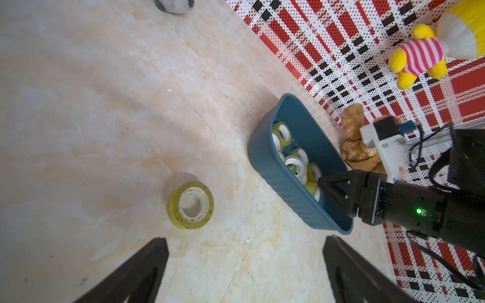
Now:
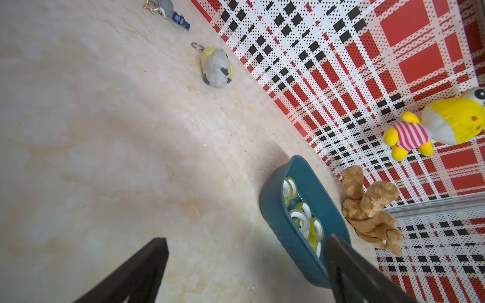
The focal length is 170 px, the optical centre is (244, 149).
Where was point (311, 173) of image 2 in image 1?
[306, 114]
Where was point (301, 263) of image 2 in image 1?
[300, 209]
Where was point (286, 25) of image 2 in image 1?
out of view
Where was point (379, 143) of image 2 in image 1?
[382, 74]
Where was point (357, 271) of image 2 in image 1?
on the gripper
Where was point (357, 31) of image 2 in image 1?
out of view
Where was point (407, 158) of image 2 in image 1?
[412, 88]
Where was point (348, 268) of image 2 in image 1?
on the gripper
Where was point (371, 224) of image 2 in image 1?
[372, 163]
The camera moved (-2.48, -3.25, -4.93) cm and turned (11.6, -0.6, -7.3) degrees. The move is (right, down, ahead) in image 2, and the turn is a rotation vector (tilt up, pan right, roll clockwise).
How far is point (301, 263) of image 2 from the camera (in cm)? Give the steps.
Same point in image 1: (300, 209)
Lens distortion: small, but non-square pixels can throw off triangulation
Depth by eye ≈ 32.6 cm
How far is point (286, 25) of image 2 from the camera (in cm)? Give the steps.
Same point in image 1: out of view, so can't triangulate
Depth by eye ≈ 45.4 cm
